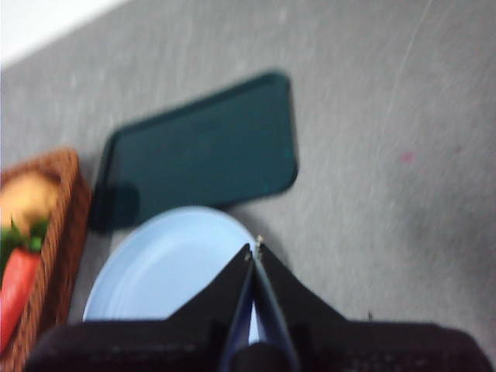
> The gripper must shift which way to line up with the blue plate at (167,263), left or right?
Left, that's it.
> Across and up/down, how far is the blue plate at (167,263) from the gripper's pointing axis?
You'd move 8.6 centimetres to the left and 12.5 centimetres down.
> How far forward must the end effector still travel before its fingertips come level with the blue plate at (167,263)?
19.0 centimetres or so.
